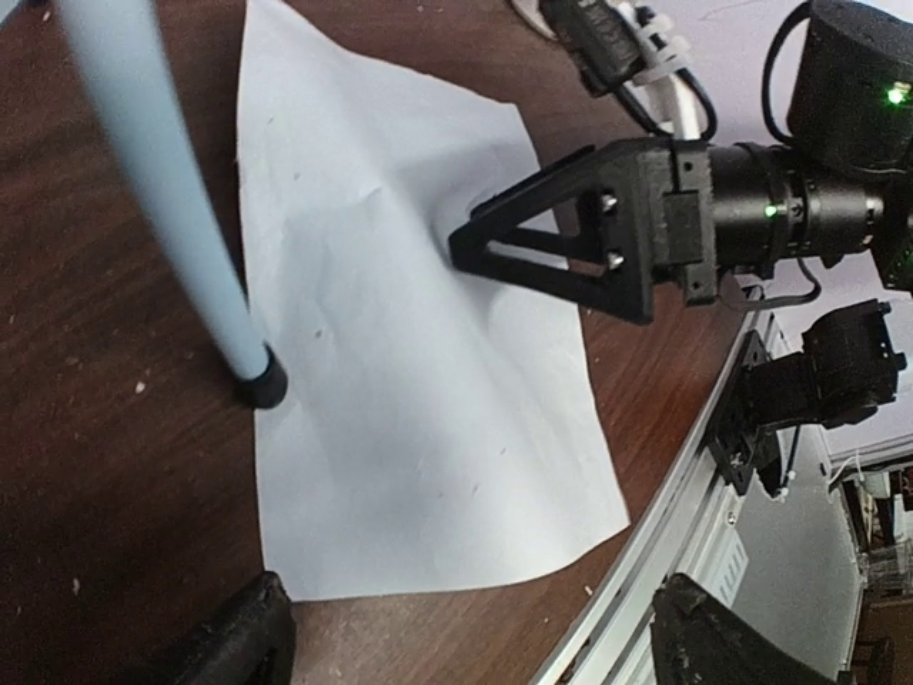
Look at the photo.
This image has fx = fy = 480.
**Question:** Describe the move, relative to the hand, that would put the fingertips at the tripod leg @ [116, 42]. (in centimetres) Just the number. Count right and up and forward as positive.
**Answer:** -4.9, 10.8, -0.7

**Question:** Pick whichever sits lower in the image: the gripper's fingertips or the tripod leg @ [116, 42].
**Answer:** the gripper's fingertips

